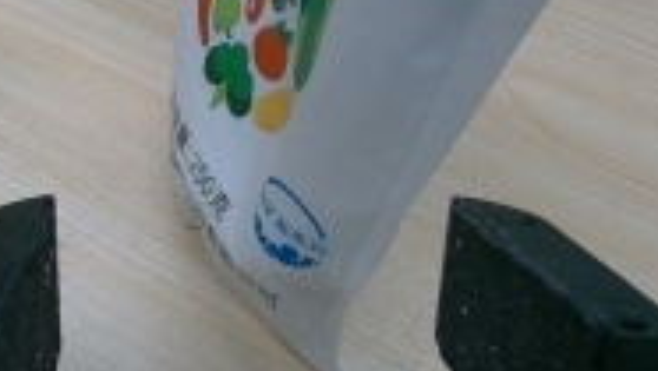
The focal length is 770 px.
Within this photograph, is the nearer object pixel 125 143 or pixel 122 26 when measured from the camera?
pixel 125 143

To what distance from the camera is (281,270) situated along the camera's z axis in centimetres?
14.1

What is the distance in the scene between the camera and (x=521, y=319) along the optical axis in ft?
0.287

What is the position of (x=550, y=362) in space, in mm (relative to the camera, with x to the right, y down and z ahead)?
(22, 18, 82)

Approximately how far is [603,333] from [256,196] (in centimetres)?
7.4

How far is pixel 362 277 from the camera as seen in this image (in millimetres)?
135

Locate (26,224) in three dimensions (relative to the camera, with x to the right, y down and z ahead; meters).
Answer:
(-0.035, 0.005, 0.086)

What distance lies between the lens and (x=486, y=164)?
22.2 cm

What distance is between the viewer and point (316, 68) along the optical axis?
117 millimetres

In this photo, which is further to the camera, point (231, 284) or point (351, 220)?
point (231, 284)

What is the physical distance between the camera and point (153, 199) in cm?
18.6

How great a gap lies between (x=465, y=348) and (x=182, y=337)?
0.080m

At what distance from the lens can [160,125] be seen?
20.4cm

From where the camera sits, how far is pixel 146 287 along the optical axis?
0.169 metres

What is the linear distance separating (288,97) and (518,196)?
4.17 inches

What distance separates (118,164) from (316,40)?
0.299 feet

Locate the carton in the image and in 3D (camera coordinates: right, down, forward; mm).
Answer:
(359, 8), at (3, -23, 104)

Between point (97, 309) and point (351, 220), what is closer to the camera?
point (351, 220)
